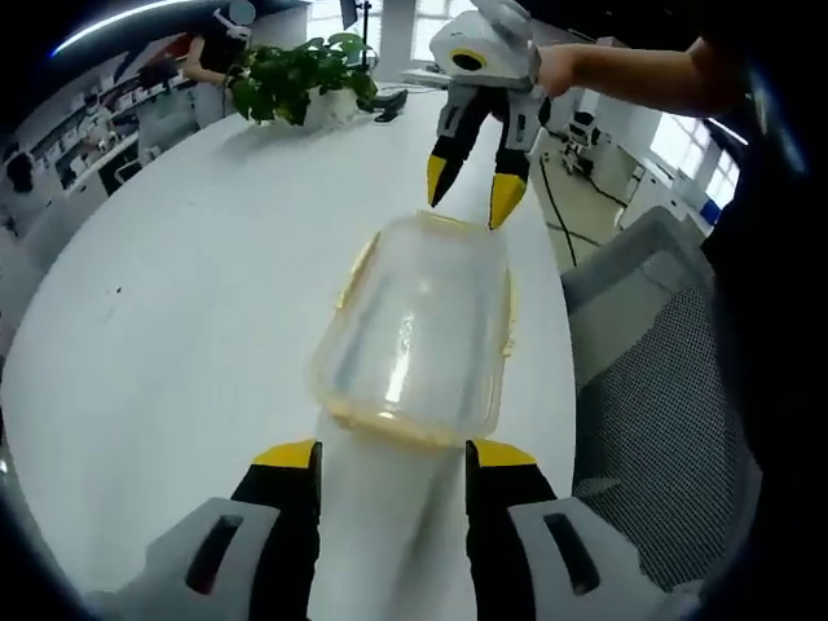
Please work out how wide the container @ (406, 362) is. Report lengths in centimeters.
approx. 16.4 centimeters
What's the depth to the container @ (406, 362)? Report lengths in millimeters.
approx. 228 millimeters
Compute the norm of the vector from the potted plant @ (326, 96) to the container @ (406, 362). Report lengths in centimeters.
approx. 63.6 centimeters
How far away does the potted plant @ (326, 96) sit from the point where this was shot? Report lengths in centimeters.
approx. 47.4 centimeters
